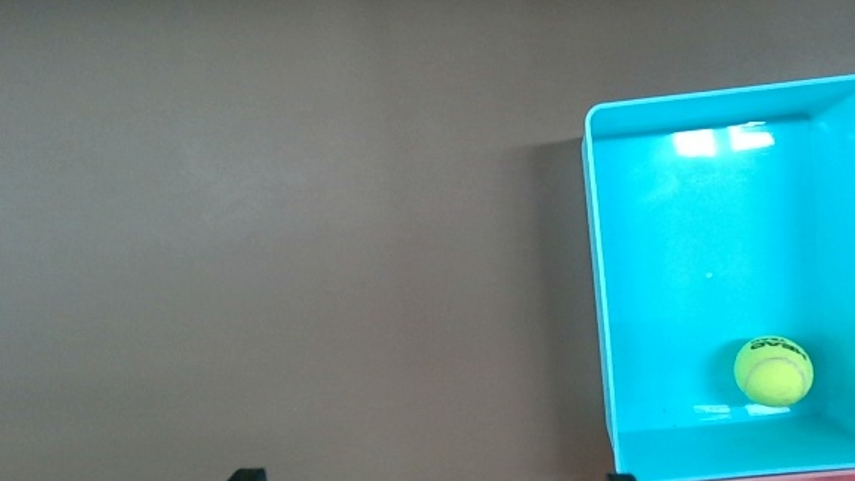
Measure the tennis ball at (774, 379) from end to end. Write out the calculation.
Real span ~ 6.3 cm
Endpoints: (774, 336), (774, 406)
Apparent span = 406 - 336 = 70 px
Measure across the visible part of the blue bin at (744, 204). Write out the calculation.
Real span ~ 32.1 cm
Endpoints: (734, 90), (766, 474)
Apparent span = sqrt((766 - 734)**2 + (474 - 90)**2) = 385 px
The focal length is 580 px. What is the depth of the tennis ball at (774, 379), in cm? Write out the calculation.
Distance = focal length * real span / apparent span = 580 * 6.3 / 70 = 52.2 cm
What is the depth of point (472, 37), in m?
0.559
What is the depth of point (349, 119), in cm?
57.0
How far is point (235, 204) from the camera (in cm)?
58.1
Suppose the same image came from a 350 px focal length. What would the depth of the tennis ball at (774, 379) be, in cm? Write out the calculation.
Distance = focal length * real span / apparent span = 350 * 6.3 / 70 = 31.5 cm
